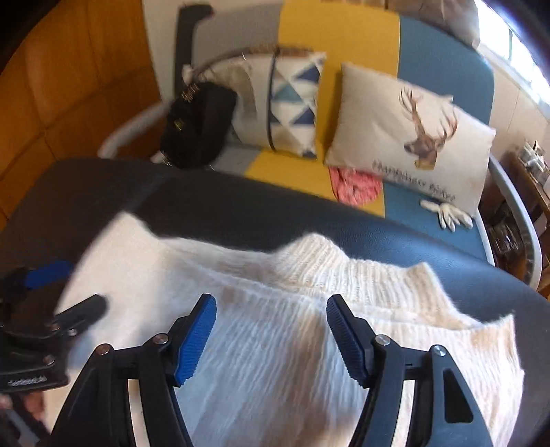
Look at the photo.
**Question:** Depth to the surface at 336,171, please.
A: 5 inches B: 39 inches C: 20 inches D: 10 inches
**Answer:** C

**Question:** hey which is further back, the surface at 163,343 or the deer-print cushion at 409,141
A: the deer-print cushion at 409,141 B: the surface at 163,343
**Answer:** A

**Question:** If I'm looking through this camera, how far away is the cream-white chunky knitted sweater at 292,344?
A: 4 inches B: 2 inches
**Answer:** A

